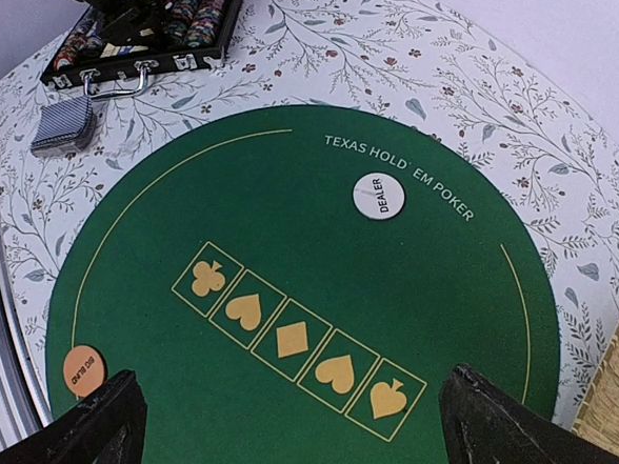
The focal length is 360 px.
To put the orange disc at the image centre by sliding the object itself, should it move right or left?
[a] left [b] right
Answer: b
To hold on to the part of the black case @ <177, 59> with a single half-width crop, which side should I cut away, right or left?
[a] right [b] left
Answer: a
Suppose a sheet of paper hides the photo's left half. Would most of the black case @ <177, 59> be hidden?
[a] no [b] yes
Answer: b
